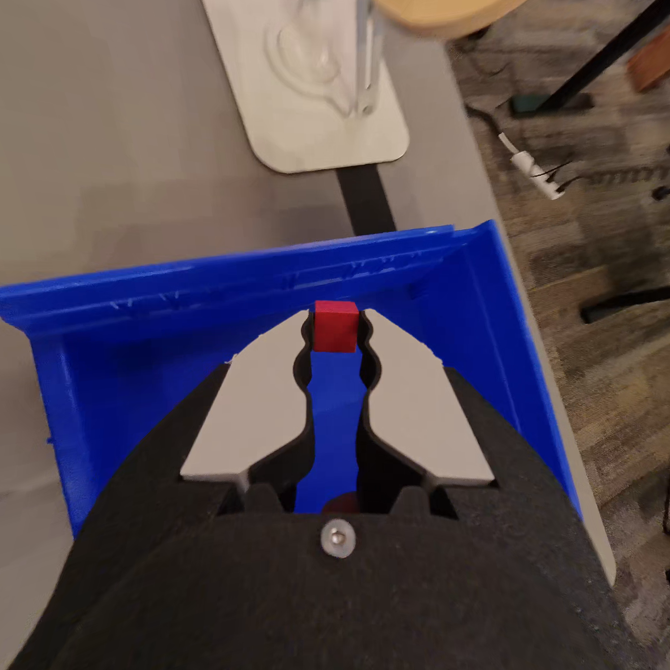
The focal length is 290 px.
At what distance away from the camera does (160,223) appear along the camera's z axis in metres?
0.238

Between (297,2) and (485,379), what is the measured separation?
40.7 cm

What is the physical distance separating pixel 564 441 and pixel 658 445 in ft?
5.766

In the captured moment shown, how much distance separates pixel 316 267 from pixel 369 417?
0.422 feet

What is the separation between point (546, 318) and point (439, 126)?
1.298 meters

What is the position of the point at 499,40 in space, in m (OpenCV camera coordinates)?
(0.808, -1.439, 1.433)

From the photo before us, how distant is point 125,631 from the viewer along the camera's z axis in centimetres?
3.9

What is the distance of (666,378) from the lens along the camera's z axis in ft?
4.850

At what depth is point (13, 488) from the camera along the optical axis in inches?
7.56

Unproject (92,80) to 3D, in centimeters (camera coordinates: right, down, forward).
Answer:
(-19.4, -20.5, 23.7)

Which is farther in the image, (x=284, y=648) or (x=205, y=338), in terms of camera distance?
(x=205, y=338)

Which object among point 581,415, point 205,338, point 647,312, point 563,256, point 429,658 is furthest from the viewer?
point 647,312

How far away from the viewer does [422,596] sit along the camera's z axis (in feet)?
0.140

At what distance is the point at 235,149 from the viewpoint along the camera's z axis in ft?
0.864

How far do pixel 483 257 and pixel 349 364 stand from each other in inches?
5.39

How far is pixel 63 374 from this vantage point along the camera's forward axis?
16.6 cm

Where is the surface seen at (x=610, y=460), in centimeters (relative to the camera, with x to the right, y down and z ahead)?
(125.2, 57.0, 130.7)

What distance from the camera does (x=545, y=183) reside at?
1230 mm

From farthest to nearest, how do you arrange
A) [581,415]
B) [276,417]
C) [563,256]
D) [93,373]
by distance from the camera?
[563,256]
[581,415]
[93,373]
[276,417]

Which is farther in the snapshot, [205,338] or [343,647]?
[205,338]

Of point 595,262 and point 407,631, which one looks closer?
point 407,631

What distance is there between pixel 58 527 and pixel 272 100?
0.380 m

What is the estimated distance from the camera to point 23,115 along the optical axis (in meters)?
0.221
